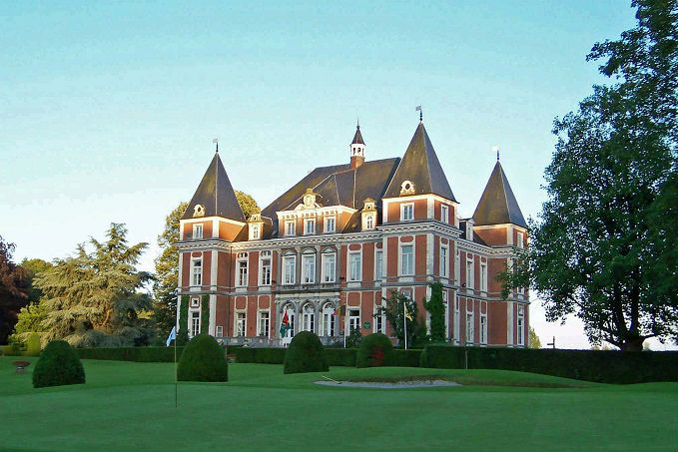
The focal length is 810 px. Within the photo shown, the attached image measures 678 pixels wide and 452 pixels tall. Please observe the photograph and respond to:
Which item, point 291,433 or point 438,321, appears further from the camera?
point 438,321

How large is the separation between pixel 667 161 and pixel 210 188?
147 ft

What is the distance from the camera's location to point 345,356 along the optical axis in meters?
45.3

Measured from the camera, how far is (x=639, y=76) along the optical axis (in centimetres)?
2820

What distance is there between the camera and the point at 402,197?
55344mm

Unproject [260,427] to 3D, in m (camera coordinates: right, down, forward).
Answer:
(-1.49, 3.80, 15.24)

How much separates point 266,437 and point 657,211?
16.5m

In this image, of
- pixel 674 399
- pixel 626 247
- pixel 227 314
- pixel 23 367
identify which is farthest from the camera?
pixel 227 314

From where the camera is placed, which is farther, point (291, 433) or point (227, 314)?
point (227, 314)

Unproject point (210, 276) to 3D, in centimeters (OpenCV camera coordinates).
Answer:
(-1016, 402, 6372)

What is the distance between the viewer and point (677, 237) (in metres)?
26.2

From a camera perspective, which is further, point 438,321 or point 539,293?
point 438,321

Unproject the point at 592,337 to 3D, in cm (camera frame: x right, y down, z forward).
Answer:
(1204, 531, 3838)

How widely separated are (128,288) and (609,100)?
4070cm

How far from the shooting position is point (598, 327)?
3741cm

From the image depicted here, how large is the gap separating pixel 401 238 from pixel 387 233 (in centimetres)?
109

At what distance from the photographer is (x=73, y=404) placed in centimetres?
1980

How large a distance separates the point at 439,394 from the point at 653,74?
1439 cm

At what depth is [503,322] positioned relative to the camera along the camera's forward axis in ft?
206

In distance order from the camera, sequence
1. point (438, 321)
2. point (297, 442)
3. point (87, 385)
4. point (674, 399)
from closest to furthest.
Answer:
1. point (297, 442)
2. point (674, 399)
3. point (87, 385)
4. point (438, 321)

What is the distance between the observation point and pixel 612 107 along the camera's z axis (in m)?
30.3

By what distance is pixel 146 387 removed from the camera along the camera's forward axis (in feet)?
77.5

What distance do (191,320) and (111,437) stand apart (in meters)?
49.7
